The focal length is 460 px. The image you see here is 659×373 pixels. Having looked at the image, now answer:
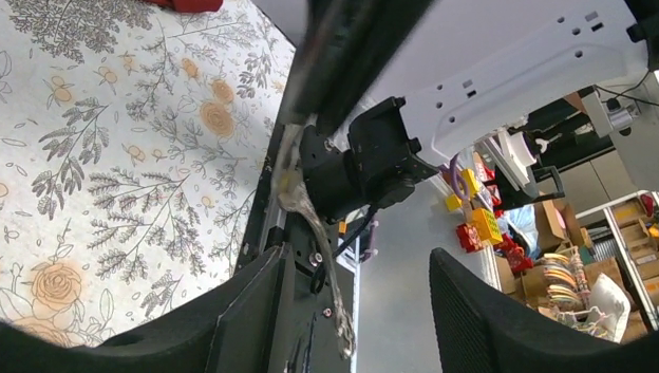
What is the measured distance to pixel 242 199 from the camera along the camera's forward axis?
1.420ft

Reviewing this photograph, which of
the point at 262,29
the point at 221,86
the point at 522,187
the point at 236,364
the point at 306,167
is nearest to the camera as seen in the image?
the point at 236,364

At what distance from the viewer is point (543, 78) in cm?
34.7

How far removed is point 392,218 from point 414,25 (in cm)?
56.6

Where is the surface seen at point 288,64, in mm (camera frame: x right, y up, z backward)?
(-53, 161, -613)

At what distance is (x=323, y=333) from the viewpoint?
1.415 feet

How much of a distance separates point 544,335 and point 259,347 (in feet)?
0.19

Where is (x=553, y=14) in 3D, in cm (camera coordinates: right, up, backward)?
(33.9, 26.0, -66.2)

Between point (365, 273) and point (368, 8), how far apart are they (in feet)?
1.53

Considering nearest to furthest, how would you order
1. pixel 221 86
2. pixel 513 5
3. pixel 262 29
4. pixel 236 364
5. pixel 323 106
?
pixel 236 364, pixel 323 106, pixel 221 86, pixel 262 29, pixel 513 5

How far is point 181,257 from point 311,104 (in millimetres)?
280

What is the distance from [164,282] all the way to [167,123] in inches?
5.63

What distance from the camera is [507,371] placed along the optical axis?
60 mm

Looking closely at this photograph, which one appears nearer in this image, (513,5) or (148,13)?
(148,13)

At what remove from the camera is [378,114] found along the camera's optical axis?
0.43m

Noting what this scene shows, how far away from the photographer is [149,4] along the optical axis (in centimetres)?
45.0

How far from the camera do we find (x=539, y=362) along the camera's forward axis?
4.9 cm

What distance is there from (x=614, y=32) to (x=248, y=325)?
34.8cm

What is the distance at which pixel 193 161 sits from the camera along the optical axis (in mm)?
406

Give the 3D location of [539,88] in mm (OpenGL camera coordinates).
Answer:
(167, 79, -351)

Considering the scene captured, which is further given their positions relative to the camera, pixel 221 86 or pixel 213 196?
pixel 221 86

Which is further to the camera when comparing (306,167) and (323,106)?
(306,167)

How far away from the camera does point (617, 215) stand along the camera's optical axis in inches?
139.61
